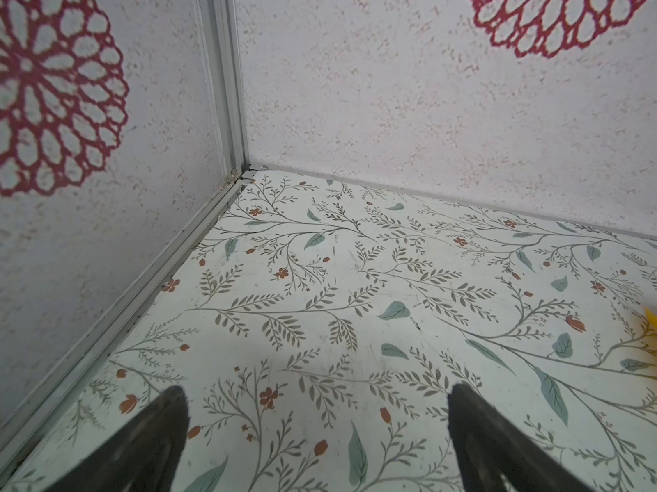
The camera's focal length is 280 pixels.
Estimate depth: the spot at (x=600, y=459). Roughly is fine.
7 in
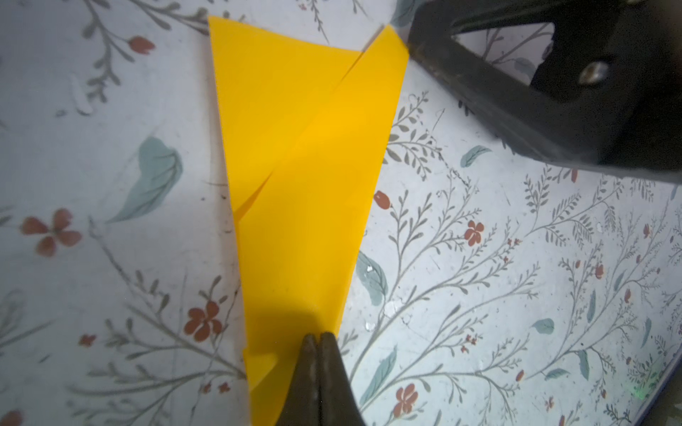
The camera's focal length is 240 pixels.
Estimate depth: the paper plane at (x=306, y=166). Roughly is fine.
4 in
